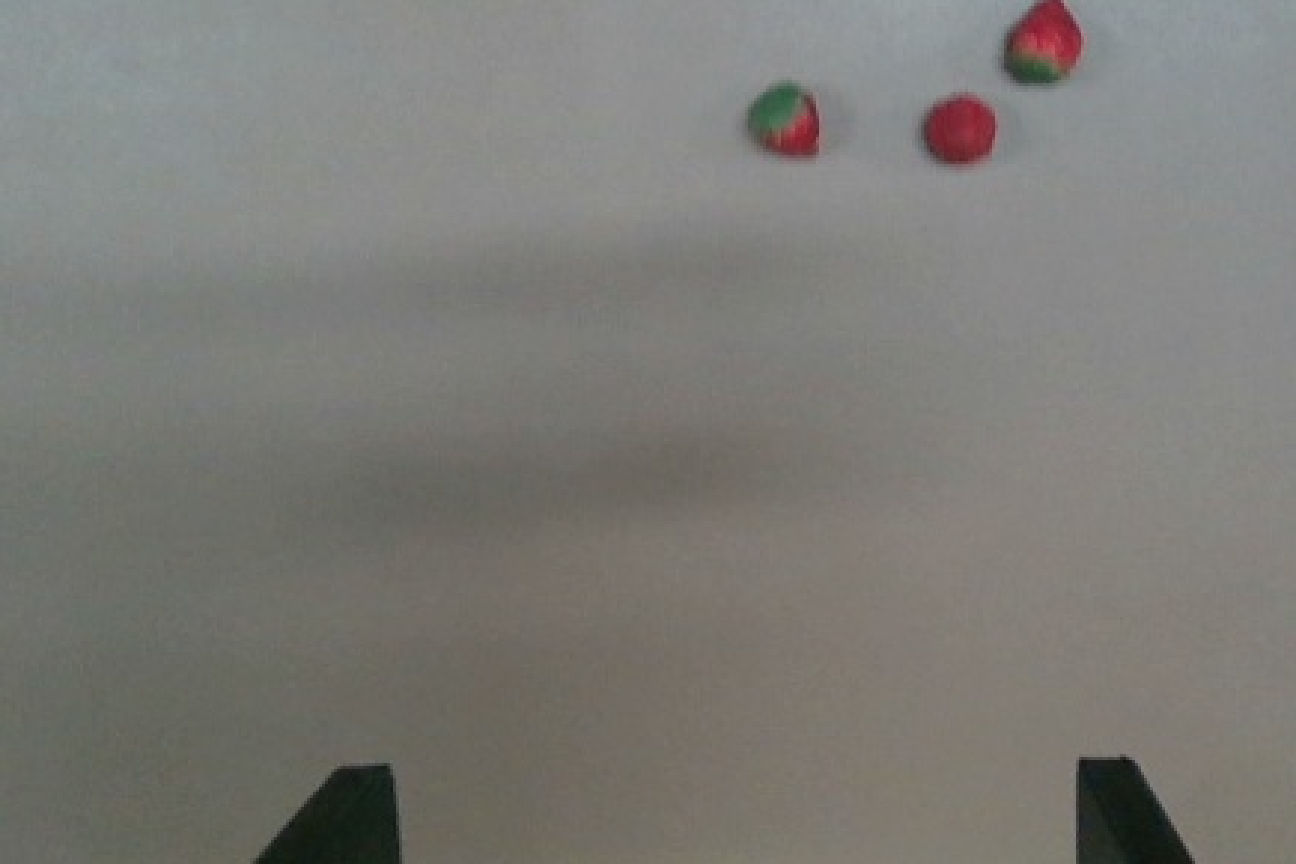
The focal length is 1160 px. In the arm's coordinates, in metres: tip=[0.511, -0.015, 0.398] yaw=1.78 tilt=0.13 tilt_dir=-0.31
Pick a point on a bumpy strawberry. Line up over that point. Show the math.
Bumpy strawberry: pixel (1041, 43)
Going straight down, the gripper lands at: (836, 295)
Error right in the picture ≈ 0.091 m
Error up in the picture ≈ 0.117 m
Picture right, in the arm's axes = (cos(yaw), sin(yaw)) = (cos(1.78), sin(1.78)) = (-0.208, 0.978)
Picture up, in the arm's axes = (-sin(yaw), cos(yaw)) = (-0.978, -0.208)
Move = error right · picture right + error up · picture up = 0.091 · (-0.208, 0.978) + 0.117 · (-0.978, -0.208) = (-0.133, 0.065) m
New position = tip + move = (0.511, -0.015) + (-0.133, 0.065) = (0.378, 0.050) m
Distance to move = √((-0.133)² + 0.065²) = 0.148 m
Lined up before the move (within 0.02 m)? 0.148 ≥ 0.02, so no
